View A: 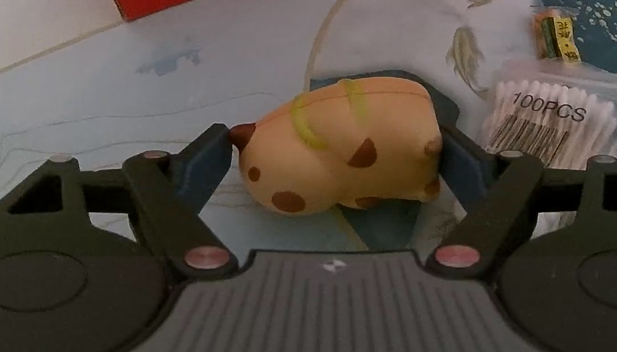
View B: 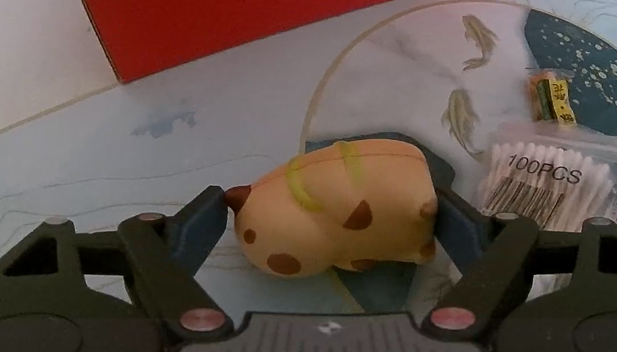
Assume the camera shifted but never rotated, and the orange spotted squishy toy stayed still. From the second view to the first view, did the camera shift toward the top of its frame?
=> no
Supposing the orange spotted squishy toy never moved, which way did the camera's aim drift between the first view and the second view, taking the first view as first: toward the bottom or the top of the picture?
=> the top
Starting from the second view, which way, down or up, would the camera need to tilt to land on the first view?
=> down
